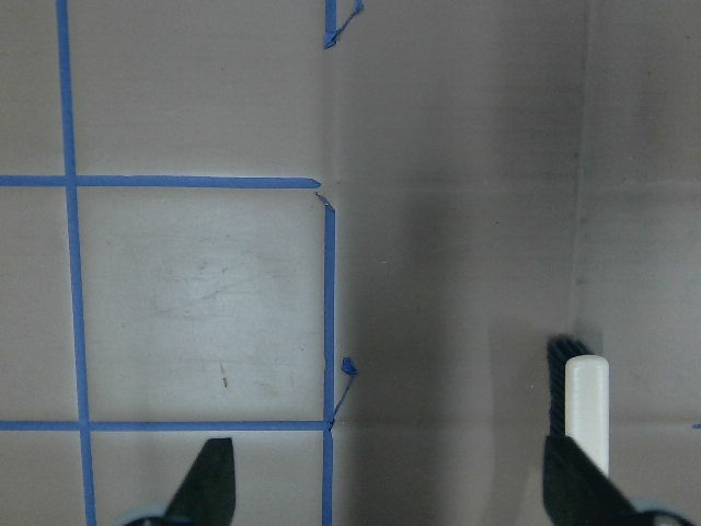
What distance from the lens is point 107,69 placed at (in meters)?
0.464

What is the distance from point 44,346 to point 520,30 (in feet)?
1.787

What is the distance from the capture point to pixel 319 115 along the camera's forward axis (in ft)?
1.557

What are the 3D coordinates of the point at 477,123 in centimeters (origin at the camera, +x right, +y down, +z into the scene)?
(11.7, -13.4, 47.9)

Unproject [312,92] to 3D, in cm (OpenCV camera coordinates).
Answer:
(-3.8, -16.0, 47.2)

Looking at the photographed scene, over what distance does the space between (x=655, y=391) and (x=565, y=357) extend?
120 mm

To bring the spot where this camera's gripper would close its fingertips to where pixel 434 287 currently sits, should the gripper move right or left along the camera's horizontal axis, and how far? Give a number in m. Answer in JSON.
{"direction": "right", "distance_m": 0.067}

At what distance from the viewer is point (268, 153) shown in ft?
1.568

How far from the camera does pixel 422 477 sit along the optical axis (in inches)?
20.52

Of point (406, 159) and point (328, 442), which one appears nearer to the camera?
point (406, 159)

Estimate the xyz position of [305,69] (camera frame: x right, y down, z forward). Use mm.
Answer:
(-45, -181, 469)

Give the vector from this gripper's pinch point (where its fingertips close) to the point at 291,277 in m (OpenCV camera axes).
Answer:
(-0.072, -0.045, 0.332)

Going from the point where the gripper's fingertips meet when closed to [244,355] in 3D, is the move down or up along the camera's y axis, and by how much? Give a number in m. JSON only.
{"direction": "down", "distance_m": 0.032}

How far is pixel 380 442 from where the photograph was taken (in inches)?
20.29

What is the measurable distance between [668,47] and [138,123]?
0.501 m

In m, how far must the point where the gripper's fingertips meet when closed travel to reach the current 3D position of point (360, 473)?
0.391

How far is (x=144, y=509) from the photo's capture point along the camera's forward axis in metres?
0.517

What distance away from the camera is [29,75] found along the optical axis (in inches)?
18.19

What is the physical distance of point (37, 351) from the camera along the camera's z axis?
494mm

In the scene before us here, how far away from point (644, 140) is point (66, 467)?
65.4cm

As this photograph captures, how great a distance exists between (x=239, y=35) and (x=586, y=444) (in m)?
0.488

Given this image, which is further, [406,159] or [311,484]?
[311,484]

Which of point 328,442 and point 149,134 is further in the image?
point 328,442

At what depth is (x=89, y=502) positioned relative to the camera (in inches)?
20.28

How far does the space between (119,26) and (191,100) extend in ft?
0.293
